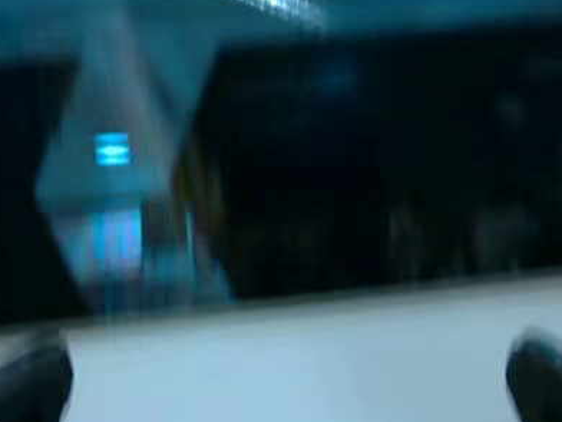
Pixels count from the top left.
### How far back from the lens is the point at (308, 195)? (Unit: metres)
Depth: 0.708 metres.

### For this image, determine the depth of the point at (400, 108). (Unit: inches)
I'd estimate 27.9 inches.

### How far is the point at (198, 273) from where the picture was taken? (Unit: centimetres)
It's about 70.5 centimetres away.

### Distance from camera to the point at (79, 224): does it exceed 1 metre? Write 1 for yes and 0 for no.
0

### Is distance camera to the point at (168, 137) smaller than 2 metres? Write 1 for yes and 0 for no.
1

